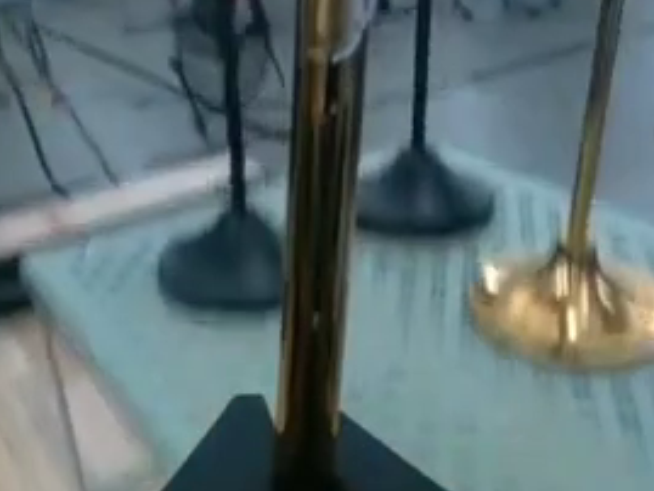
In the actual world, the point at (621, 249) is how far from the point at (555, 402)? approximately 4 inches
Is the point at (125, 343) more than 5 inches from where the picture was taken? yes
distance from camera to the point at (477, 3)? approximately 201 inches
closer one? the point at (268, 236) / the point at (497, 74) the point at (268, 236)
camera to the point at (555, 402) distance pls approximately 9 inches
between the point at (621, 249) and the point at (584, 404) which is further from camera the point at (621, 249)
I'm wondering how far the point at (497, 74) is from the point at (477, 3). approximately 52 inches
